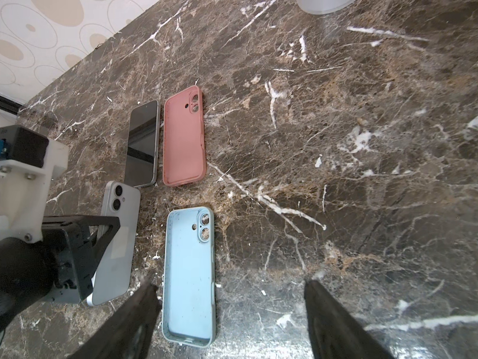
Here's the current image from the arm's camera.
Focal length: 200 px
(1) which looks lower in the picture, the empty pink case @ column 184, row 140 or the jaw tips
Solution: the jaw tips
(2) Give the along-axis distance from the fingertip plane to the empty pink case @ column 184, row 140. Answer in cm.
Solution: 24.8
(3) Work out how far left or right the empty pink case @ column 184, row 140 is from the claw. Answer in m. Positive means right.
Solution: -0.074
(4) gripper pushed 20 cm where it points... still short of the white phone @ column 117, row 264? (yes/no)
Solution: no
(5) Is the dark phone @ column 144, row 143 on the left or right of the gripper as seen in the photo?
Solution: left
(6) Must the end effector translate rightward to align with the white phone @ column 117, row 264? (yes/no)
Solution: no
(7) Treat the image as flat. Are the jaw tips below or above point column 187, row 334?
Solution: above
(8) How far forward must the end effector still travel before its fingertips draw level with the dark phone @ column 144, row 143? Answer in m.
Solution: 0.275
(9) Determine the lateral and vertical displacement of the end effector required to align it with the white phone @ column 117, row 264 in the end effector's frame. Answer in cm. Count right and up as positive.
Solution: (-15.9, -13.8)
